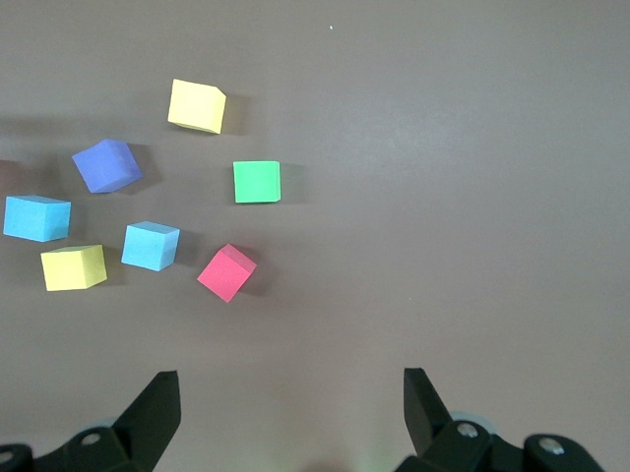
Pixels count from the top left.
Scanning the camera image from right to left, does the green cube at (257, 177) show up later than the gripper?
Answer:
yes
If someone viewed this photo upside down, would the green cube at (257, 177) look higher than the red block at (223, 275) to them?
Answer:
no
